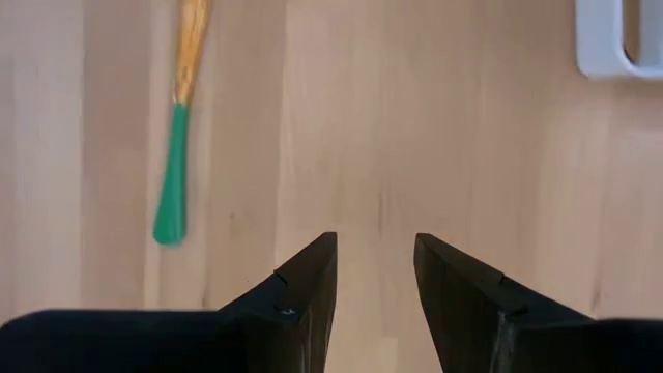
- please estimate depth for the surface at (77, 55)
No need to be exact. Say it as you would aloud.
- twenty-three centimetres
- Depth estimate for the surface at (32, 93), please. No need to be exact. Say it as you would aloud.
- twenty-three centimetres
- I'd like the distance from the camera to the surface at (176, 287). No need to be exact. Say it as you would aloud.
- twenty-four centimetres
- How far away from the viewer does the surface at (102, 92) sit? No need to be exact. Say it as you would aloud.
- twenty-three centimetres
- Checking: how far is the surface at (642, 114) from my camera right now? No need to be exact. Say it as you would aloud.
- twenty-four centimetres
- Depth of the surface at (403, 33) from the viewer? No need to be exact. Say it as you would aloud.
- twenty-three centimetres
- What depth does the camera see the surface at (127, 24) at? No need to be exact. Say it as you would aloud.
- twenty-three centimetres
